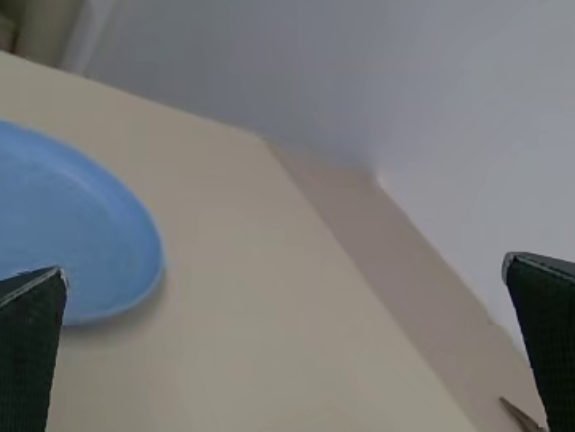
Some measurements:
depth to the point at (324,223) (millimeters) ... 678
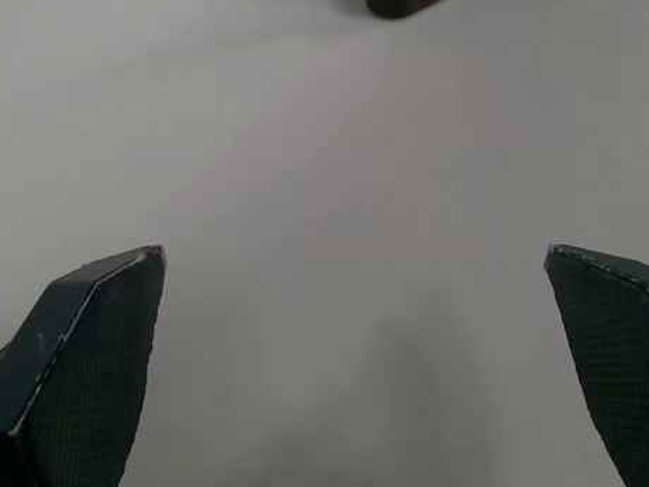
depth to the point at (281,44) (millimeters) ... 194
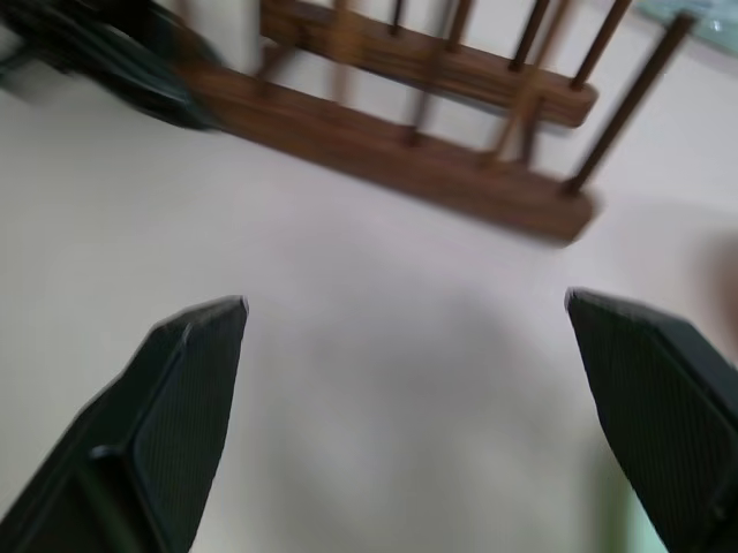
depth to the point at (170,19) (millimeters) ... 207
